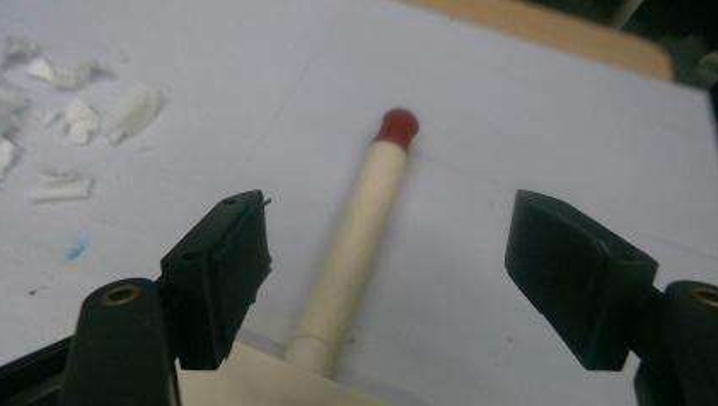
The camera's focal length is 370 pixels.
the spot at (345, 70) range from camera: 9.9 in
farther item, the spot at (630, 168) vs the spot at (244, 379): the spot at (630, 168)
the spot at (684, 16) camera distance: 54.4 in
the spot at (270, 67) depth estimate: 9.6 in
